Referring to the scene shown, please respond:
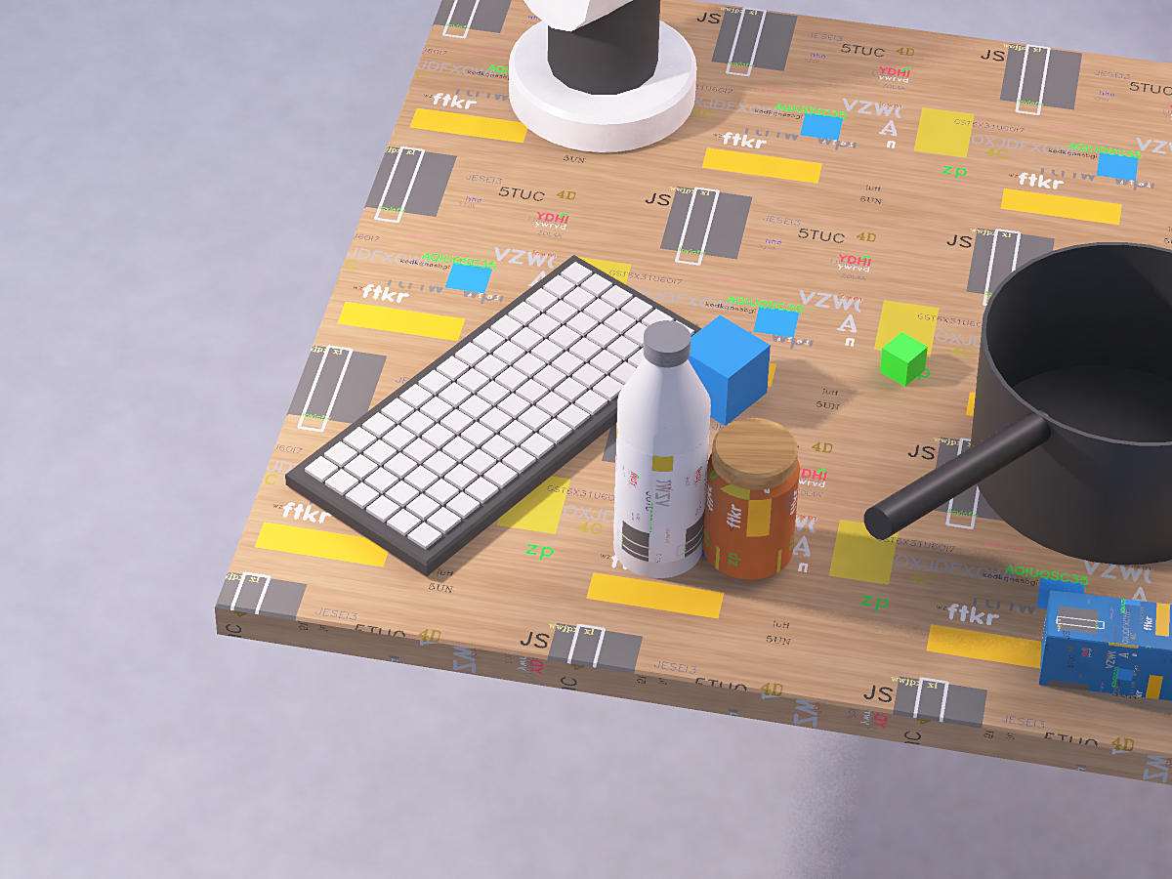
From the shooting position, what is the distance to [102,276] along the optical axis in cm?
341.5

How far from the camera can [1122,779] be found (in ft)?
9.733

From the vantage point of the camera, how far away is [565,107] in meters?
2.557

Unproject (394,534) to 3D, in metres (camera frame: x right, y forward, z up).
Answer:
(-0.128, 2.266, -0.064)

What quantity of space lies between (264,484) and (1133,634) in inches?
23.45

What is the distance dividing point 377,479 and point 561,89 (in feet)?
1.373

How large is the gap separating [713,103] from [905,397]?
1.149 feet

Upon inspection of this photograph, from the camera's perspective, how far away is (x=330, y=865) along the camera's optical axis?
2886 mm

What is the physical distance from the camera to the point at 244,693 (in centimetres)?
302.2

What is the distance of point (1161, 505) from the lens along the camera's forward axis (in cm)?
223.5

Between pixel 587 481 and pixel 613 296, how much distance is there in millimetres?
172

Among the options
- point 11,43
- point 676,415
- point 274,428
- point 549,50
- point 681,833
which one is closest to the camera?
point 676,415

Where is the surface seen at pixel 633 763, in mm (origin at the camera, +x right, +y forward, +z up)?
(41, 2972, -283)

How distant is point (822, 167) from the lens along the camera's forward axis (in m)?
2.566

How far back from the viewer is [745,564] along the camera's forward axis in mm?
2242

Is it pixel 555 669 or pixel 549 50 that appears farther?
pixel 549 50

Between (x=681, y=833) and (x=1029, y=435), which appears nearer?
(x=1029, y=435)
